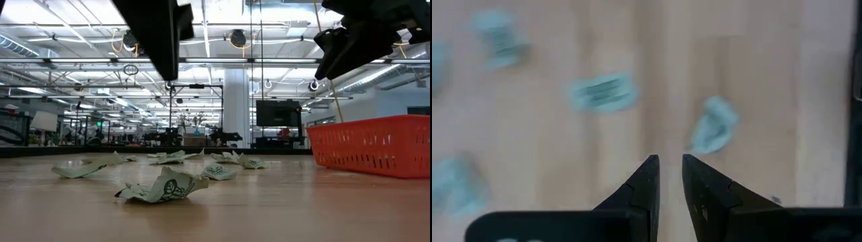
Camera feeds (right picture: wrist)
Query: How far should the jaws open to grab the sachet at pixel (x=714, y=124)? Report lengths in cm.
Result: 3.3 cm
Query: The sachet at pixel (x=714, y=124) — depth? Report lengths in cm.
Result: 19.1 cm
